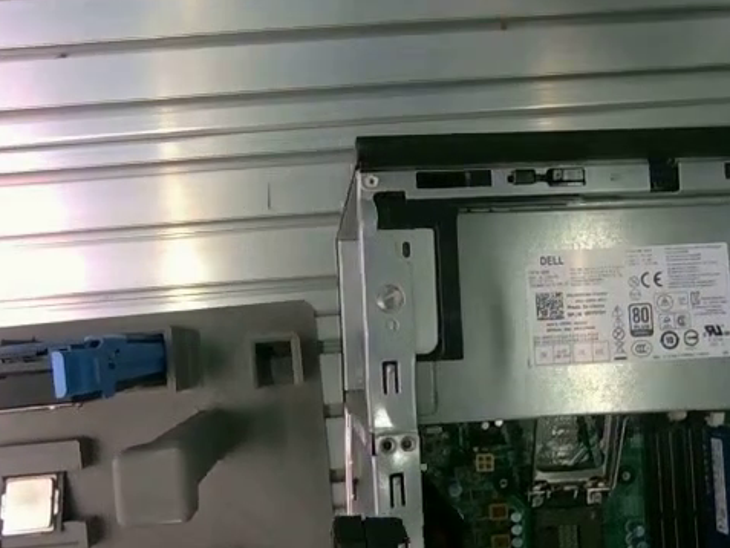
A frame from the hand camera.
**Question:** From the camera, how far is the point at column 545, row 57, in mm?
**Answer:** About 409 millimeters

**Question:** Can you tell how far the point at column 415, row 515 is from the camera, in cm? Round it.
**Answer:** About 20 centimeters

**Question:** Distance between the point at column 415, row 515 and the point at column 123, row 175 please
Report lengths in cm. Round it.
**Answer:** About 28 centimeters

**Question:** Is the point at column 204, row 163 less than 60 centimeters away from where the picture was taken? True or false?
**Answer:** True

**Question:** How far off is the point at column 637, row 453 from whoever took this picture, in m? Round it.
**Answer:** About 0.37 meters

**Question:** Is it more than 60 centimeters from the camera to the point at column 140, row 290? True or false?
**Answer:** False

